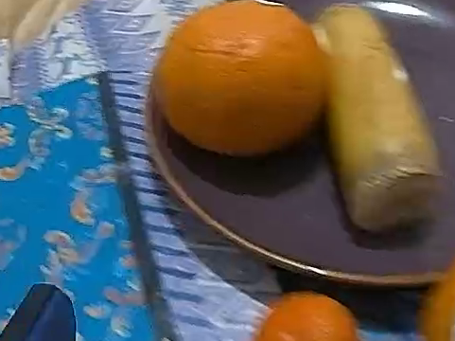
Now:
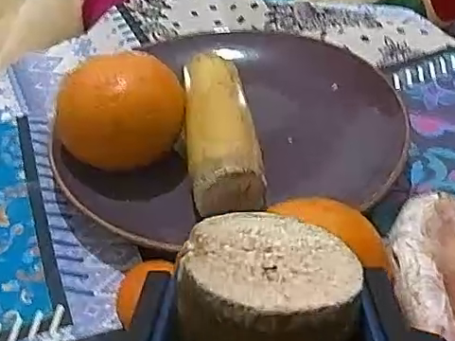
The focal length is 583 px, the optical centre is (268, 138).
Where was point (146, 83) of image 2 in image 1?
[284, 47]
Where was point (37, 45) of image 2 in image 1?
out of view
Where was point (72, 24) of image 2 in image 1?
out of view
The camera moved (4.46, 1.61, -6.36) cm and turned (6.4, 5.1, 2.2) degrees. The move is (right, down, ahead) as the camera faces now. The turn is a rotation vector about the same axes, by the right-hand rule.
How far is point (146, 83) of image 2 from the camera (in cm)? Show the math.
Same point in image 1: (284, 47)
Lens distortion: small
Without the rotation = (284, 47) rotated by (-6.4, -5.1, -2.2) degrees = (230, 113)
Disparity in x = 230 - 146 = 84 px
Pixels from centre = 230 - 268 = -38 px
Depth = (focal length · move right - pixels from centre · move ahead) / disparity = (583 · 4.46 - (-38) · (-6.36)) / 84 = (2600.18 - 241.68) / 84 = 2358.5 / 84 = 28.1 cm
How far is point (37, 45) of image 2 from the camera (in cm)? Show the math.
Same point in image 1: out of view, so can't triangulate
Estimated depth ≈ 47.3 cm
